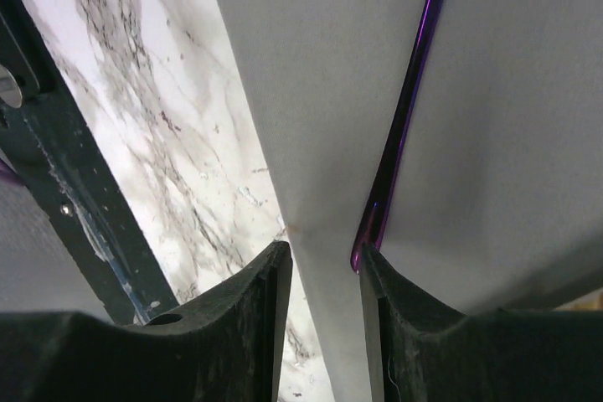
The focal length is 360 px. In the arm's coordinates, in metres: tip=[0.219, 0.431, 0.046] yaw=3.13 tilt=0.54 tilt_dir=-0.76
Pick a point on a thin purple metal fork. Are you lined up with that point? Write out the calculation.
Thin purple metal fork: at (370, 230)
Spot straight below the gripper: (341, 227)
Offset right in the image ≈ 0.014 m
Offset up in the image ≈ 0.002 m
Image right, in the arm's axes = (cos(yaw), sin(yaw)) = (cos(3.13), sin(3.13)) = (-1.000, 0.012)
Image up, in the arm's axes = (-sin(yaw), cos(yaw)) = (-0.012, -1.000)
Move = offset right × image right + offset up × image up = 0.014 × (-1.000, 0.012) + 0.002 × (-0.012, -1.000) = (-0.014, -0.002) m
New position = tip + move = (0.219, 0.431) + (-0.014, -0.002) = (0.205, 0.429) m
Distance to move = √((-0.014)² + (-0.002)²) = 0.014 m
Lined up (within 0.02 m)? 0.014 < 0.02, so yes
